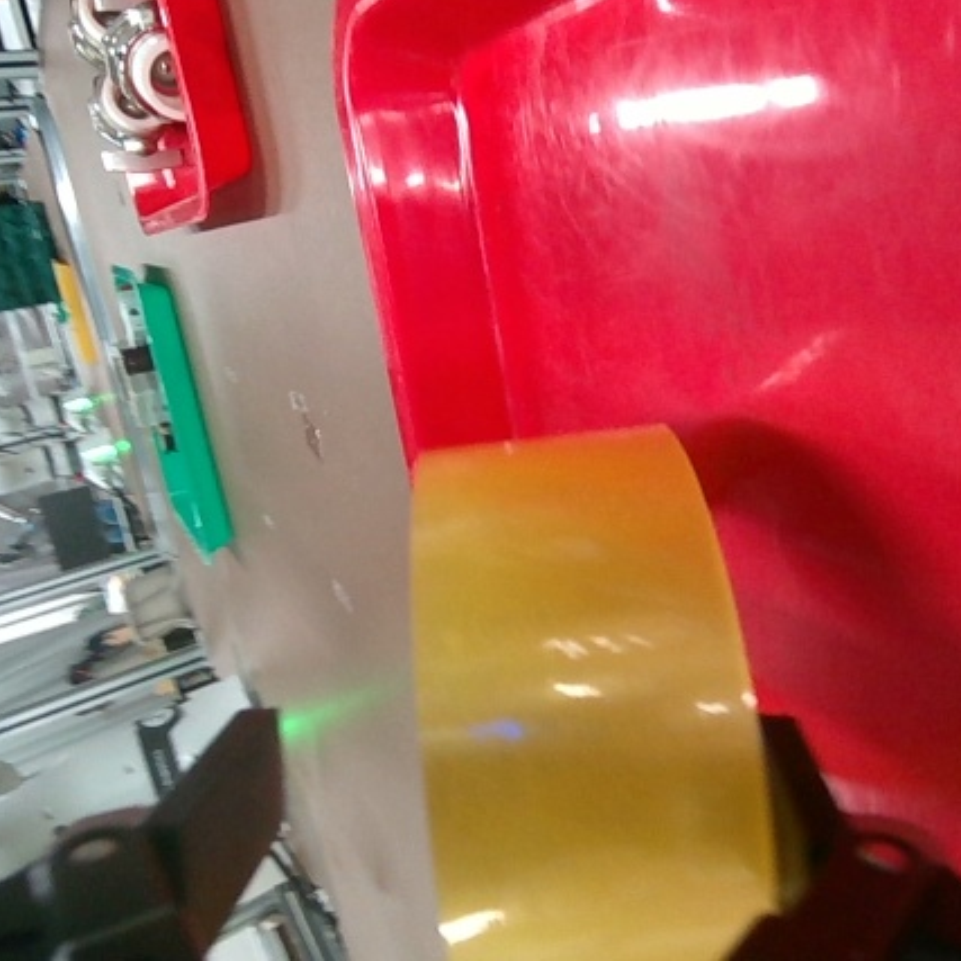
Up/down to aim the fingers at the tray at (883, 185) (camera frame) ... Up.
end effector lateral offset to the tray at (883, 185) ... Right: 2.3 in.
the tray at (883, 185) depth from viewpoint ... 5.5 in.
